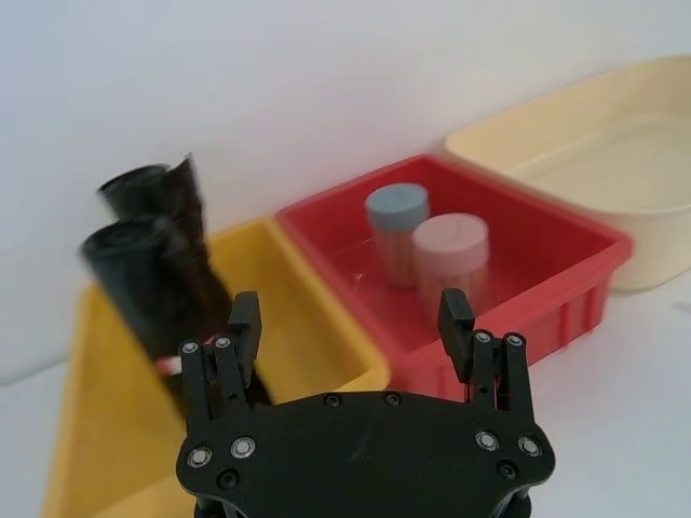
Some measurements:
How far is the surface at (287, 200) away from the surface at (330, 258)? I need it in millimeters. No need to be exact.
78 mm
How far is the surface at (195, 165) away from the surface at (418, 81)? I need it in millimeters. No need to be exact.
256 mm
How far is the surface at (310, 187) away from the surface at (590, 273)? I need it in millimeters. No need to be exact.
281 mm
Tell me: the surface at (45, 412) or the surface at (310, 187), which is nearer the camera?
the surface at (45, 412)
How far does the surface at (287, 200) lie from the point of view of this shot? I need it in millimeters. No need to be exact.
452 mm
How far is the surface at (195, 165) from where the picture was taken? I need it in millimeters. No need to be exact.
396 mm
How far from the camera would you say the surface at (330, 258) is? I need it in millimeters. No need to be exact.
466 mm
